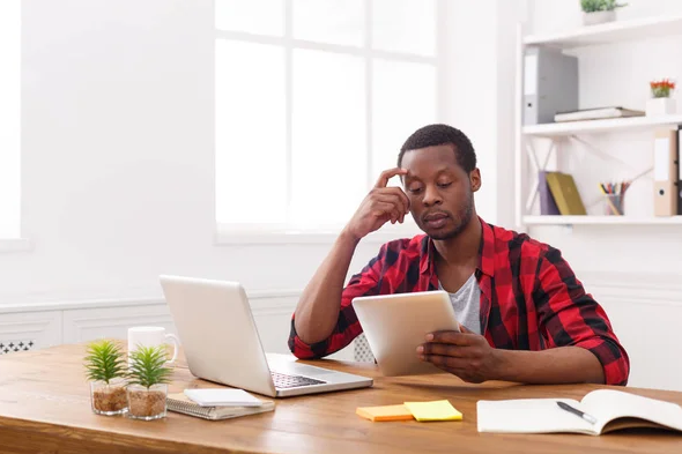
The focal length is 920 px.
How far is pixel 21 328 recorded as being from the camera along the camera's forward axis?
3.10m

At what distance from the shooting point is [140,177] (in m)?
3.40

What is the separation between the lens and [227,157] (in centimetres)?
376

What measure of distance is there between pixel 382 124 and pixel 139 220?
4.19 feet

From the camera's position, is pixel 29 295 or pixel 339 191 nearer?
pixel 29 295

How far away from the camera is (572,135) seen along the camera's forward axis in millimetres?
3897

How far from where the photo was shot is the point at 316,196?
4.00 meters

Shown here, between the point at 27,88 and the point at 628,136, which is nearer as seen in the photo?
the point at 27,88

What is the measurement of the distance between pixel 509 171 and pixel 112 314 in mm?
1825

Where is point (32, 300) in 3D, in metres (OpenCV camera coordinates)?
(-1.06, 0.25, 3.17)

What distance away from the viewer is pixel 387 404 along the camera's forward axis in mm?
1576

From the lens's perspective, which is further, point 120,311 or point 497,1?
point 497,1

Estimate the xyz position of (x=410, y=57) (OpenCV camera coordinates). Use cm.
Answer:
(31, -76, 415)

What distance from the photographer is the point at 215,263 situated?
3.59 m

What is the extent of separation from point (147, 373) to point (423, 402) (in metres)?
0.46

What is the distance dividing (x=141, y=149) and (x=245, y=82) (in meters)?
0.61

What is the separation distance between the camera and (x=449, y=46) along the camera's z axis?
424cm

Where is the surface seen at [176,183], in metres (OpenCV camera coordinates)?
(-0.62, -0.17, 3.49)

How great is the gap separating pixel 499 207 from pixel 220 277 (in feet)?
4.15

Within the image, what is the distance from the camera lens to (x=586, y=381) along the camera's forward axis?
1.80m

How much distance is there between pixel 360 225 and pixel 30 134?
4.97 feet
